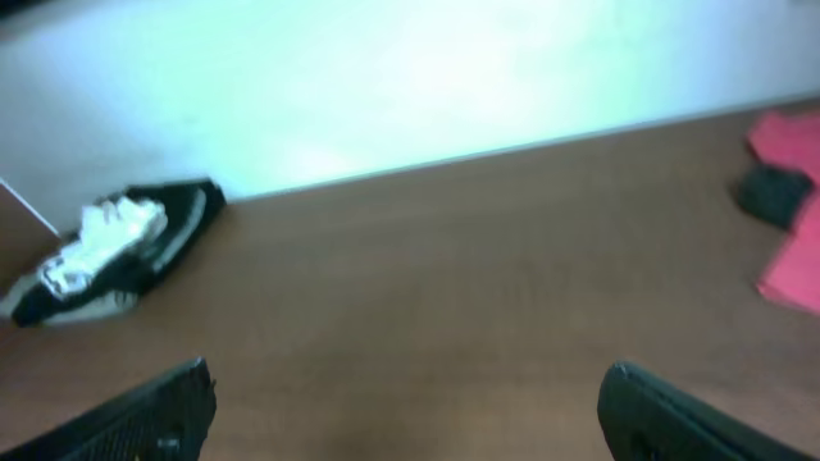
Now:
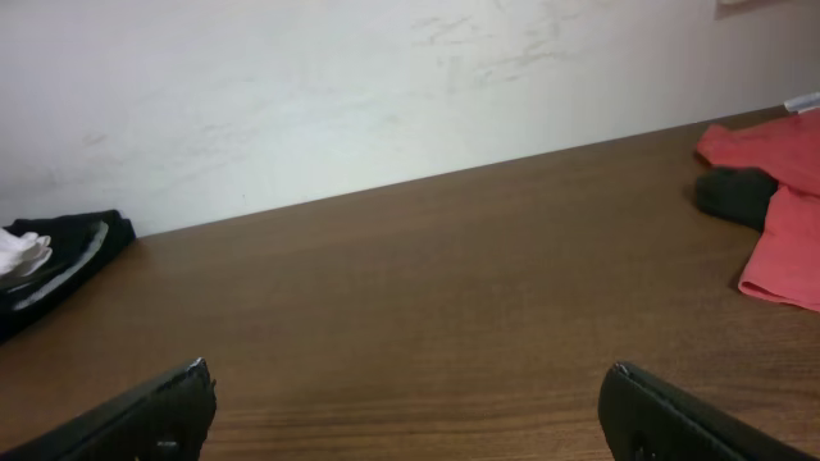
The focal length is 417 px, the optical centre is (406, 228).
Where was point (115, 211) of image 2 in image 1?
[209, 179]
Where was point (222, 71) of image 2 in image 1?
[299, 59]
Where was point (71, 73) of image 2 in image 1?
[168, 63]
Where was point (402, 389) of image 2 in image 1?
[472, 355]
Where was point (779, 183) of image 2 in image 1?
[814, 187]
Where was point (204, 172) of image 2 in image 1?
[283, 146]
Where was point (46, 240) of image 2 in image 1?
[162, 208]
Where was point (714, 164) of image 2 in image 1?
[762, 158]
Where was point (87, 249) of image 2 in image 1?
[191, 214]
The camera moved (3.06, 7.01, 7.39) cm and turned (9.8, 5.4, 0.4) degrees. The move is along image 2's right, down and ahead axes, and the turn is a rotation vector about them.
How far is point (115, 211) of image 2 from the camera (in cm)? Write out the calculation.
Same point in image 1: (209, 179)
Lens distortion: small
With the camera's turn undone = (209, 179) rotated by (-9.8, -5.4, -0.4) degrees = (160, 252)
Shift in x = 160 - 115 = 45 px
Pixels from centre = 160 - 406 = -246 px
Depth = (focal length * move right - pixels from centre * move ahead) / shift = (417 * 3.06 - (-246) * 7.39) / 45 = (1276.02 - (-1817.94)) / 45 = 3093.96 / 45 = 68.8 cm
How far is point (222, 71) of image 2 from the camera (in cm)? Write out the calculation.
Same point in image 1: (299, 59)
Lens distortion: small
With the camera's turn undone = (299, 59) rotated by (-9.8, -5.4, -0.4) degrees = (262, 135)
Shift in y = 135 - 71 = 64 px
Pixels from centre = 135 - 228 = -93 px
Depth = (focal length * move down - pixels from centre * move ahead) / shift = (417 * 7.01 - (-93) * 7.39) / 64 = (2923.17 - (-687.27)) / 64 = 3610.44 / 64 = 56.4 cm
